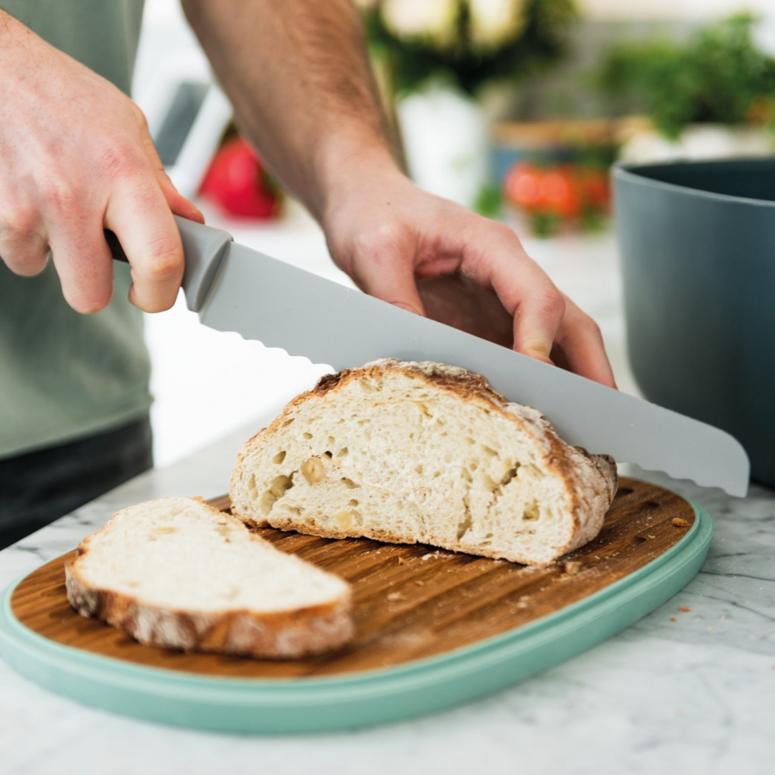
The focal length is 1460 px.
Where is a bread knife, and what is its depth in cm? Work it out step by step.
Pixel: (417, 337)
Opposite edges: (110, 235), (747, 472)
Size in the image = sqrt((747 - 110)^2 + (472 - 235)^2) = 680 px
Real size: about 26.0 cm
Depth = focal length * real size / size in the image = 1460 * 26.0 / 680 = 55.8 cm
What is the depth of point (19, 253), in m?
0.531
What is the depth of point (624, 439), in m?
0.551
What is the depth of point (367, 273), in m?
0.617
